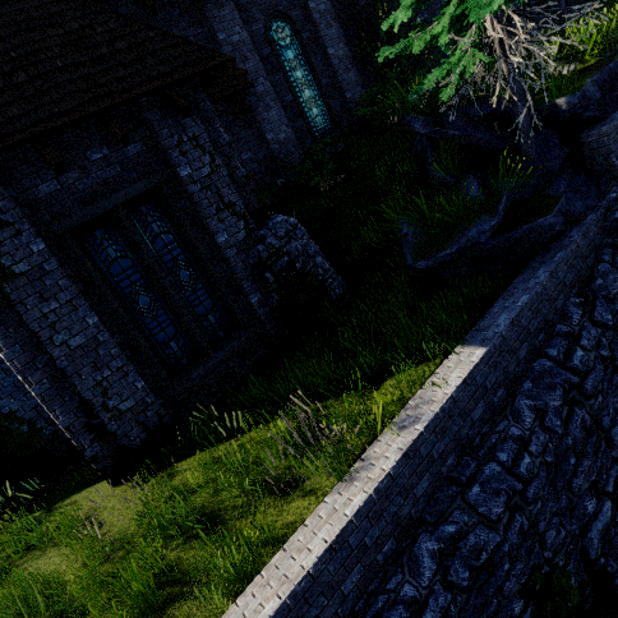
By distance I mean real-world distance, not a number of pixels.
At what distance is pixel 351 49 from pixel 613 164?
9.73 metres

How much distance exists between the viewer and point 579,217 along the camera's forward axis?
344 inches

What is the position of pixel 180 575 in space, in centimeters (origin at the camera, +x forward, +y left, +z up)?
(505, 165, -340)

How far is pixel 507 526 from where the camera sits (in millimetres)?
5716

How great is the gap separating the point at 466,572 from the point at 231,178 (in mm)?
7968

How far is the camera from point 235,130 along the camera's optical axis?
1215 centimetres

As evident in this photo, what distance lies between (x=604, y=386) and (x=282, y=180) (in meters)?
9.59

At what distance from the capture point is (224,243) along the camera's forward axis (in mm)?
8504

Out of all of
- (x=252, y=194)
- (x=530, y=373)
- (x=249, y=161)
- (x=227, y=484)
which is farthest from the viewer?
(x=249, y=161)

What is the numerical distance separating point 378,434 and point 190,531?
117 inches

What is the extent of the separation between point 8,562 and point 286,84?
14203mm

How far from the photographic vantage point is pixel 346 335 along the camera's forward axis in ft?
27.8

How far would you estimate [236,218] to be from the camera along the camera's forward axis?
8681 mm

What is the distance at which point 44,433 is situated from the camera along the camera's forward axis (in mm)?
9174

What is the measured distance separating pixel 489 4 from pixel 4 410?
1213 cm

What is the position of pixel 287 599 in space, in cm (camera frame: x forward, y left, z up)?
(430, 24, -308)

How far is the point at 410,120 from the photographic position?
956cm

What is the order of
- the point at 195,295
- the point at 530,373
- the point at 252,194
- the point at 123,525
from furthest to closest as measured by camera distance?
1. the point at 252,194
2. the point at 195,295
3. the point at 530,373
4. the point at 123,525

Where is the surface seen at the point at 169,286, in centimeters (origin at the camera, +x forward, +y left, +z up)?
(789, 280, 45)

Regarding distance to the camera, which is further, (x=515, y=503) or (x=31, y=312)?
(x=31, y=312)

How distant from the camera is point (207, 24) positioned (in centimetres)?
1156

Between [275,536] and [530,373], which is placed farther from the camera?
[530,373]

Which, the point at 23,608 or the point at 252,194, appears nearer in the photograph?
the point at 23,608
